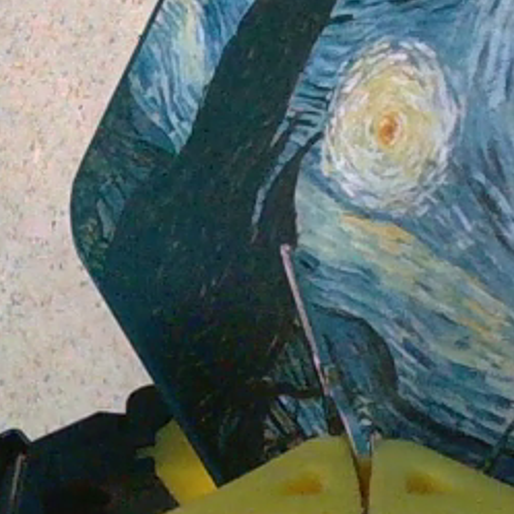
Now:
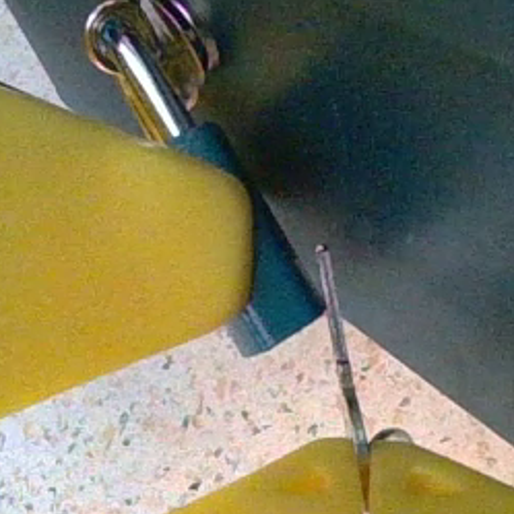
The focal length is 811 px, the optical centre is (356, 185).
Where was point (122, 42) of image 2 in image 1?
out of view
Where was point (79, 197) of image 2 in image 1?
out of view
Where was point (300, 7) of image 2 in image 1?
out of view
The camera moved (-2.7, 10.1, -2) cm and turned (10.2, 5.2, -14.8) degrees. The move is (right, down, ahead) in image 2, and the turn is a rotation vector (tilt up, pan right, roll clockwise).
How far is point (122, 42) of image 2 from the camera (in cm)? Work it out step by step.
In image 1: out of view, so can't triangulate
Estimated depth: about 9.8 cm
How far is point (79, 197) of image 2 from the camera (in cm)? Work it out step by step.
In image 1: out of view, so can't triangulate
Estimated depth: about 7.6 cm
